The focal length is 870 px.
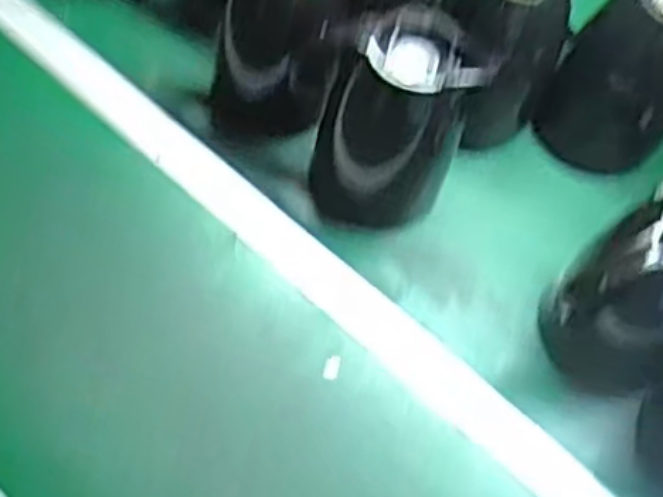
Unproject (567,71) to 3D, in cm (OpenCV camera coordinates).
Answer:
(22.3, -17.0, 88.7)

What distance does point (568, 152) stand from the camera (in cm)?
93.0

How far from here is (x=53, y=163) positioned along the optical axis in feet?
2.874

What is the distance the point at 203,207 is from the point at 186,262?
2.43 inches

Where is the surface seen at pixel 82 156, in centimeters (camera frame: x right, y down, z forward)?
(-25.8, -9.6, 88.0)

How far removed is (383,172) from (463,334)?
0.588 ft

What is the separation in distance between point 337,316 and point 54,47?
17.29 inches

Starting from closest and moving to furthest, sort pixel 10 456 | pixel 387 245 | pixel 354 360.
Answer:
pixel 10 456 → pixel 354 360 → pixel 387 245

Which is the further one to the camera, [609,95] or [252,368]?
[609,95]

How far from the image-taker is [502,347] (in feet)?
2.869

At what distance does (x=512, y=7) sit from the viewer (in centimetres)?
80.9

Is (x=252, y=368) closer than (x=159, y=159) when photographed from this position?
Yes

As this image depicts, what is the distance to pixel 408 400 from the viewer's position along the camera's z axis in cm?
78.0

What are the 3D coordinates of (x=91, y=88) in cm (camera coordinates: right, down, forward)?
(-26.0, -17.3, 92.2)

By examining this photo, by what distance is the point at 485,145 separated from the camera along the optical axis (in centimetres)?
92.3

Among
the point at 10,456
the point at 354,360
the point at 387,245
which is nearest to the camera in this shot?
the point at 10,456

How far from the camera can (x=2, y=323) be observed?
79.5 centimetres

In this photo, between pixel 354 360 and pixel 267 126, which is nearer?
pixel 354 360

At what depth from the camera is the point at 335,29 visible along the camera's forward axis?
2.565ft

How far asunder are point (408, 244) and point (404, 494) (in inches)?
9.81

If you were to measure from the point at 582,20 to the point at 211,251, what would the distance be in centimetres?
42.0

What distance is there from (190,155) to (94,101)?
134 millimetres

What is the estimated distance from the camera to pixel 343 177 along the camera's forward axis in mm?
835
